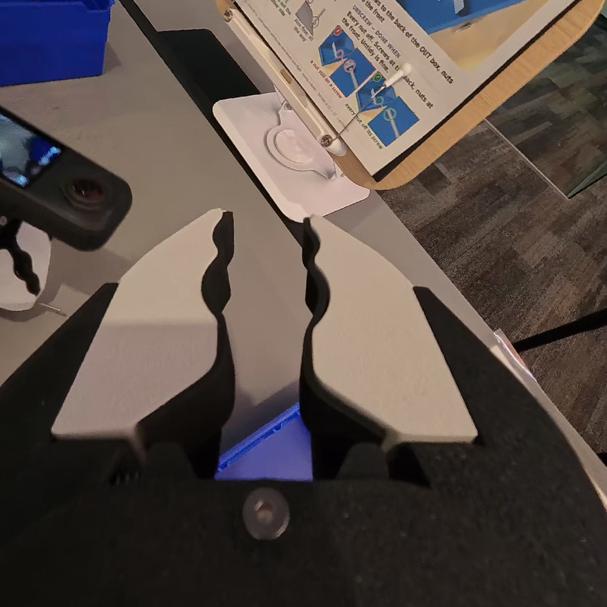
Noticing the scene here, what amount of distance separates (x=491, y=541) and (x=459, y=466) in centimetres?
1.2

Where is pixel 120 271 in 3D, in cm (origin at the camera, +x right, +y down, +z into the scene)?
(-18.4, -3.4, 36.4)

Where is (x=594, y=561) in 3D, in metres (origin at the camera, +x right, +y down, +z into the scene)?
(0.036, 0.032, 0.058)

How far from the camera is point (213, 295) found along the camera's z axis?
9.4cm

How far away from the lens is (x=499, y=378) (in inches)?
3.06

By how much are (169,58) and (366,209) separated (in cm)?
37.1

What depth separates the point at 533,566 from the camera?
0.172ft

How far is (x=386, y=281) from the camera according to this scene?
0.320 feet

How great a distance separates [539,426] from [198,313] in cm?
6.6

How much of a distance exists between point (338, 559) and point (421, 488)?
0.049 ft

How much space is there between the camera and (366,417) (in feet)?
0.227

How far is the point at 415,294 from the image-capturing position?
95mm

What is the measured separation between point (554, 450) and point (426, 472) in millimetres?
22

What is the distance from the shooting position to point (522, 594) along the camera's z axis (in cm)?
5.0

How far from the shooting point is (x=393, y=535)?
5.3 cm

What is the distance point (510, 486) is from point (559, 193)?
9.407 ft

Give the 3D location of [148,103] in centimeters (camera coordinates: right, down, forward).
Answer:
(-20.7, -26.7, 45.6)

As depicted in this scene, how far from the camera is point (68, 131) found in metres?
0.393
